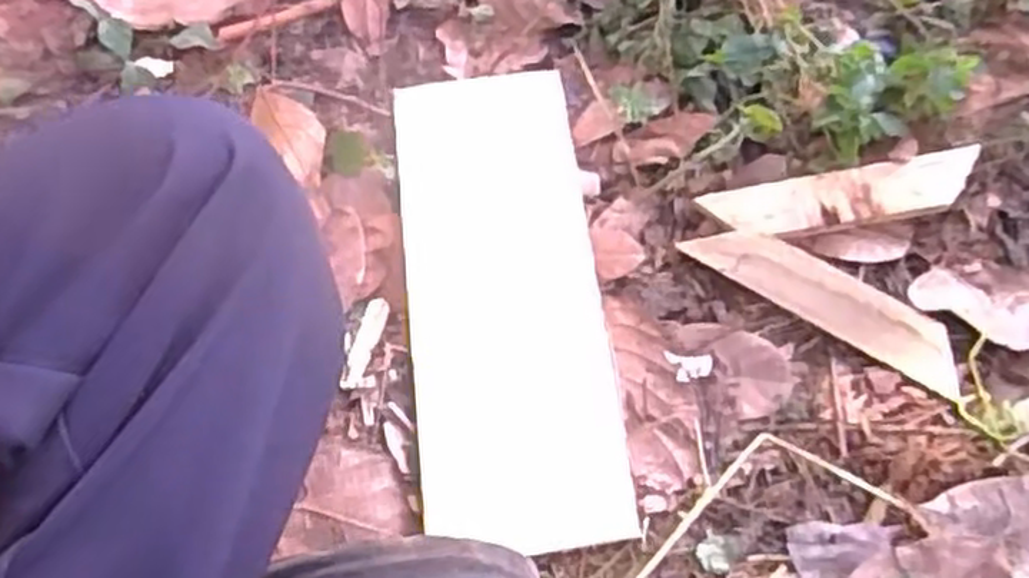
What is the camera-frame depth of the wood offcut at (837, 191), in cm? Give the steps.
Edges: (700, 208), (979, 156)
Physical size across the line of sight ≈ 16.7 cm
Size in the image = sqrt((979 - 700)^2 + (208 - 156)^2) = 284 px
Focal length ≈ 990 px
Depth = focal length * physical size / size in the image = 990 * 16.7 / 284 = 58.2 cm
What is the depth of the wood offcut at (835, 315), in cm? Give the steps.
Edges: (676, 243), (959, 398)
Physical size across the line of sight ≈ 17.8 cm
Size in the image = sqrt((959 - 676)^2 + (398 - 243)^2) = 323 px
Depth = focal length * physical size / size in the image = 990 * 17.8 / 323 = 54.6 cm
